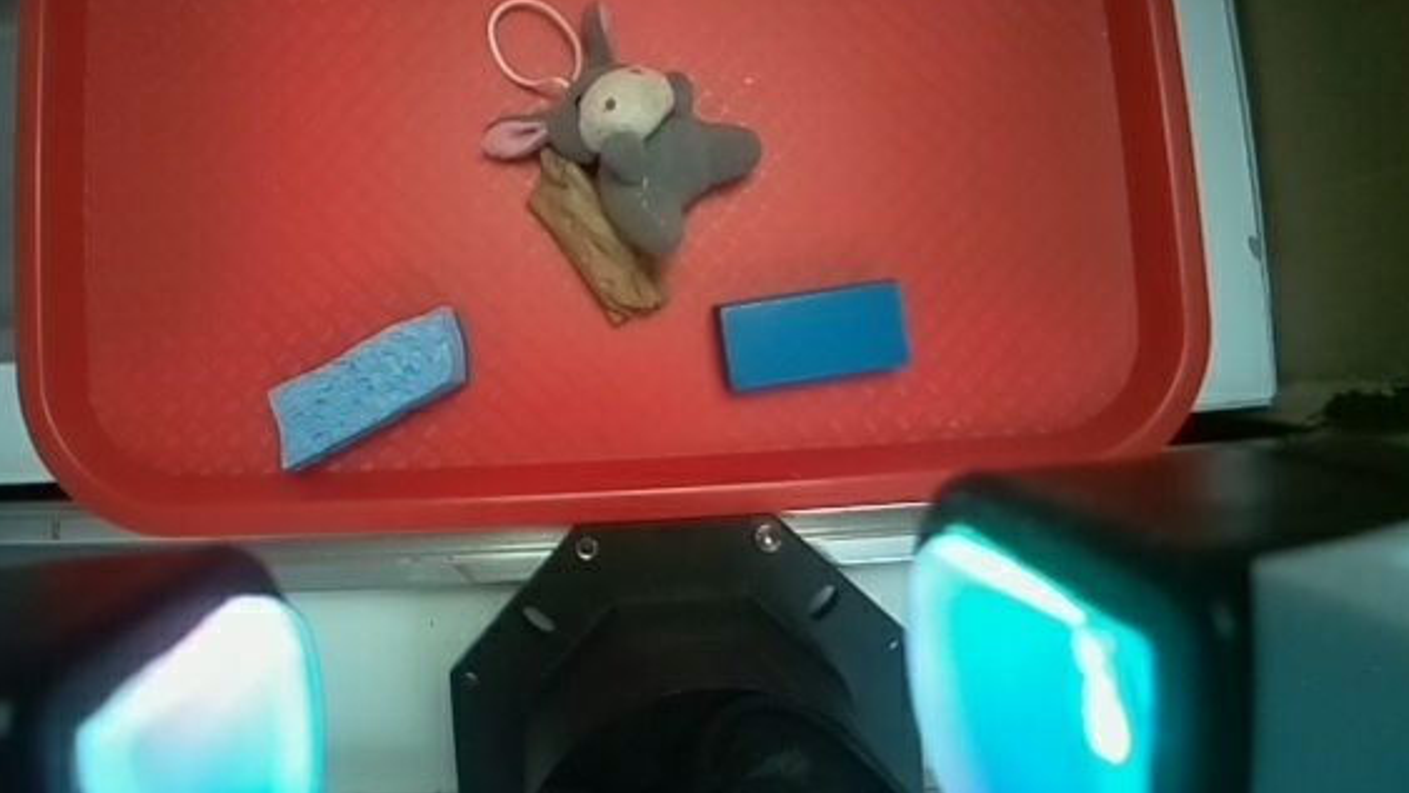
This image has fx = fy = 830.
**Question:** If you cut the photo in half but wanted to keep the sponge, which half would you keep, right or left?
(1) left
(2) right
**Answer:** 1

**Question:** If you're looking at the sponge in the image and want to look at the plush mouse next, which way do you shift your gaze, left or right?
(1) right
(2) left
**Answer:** 1

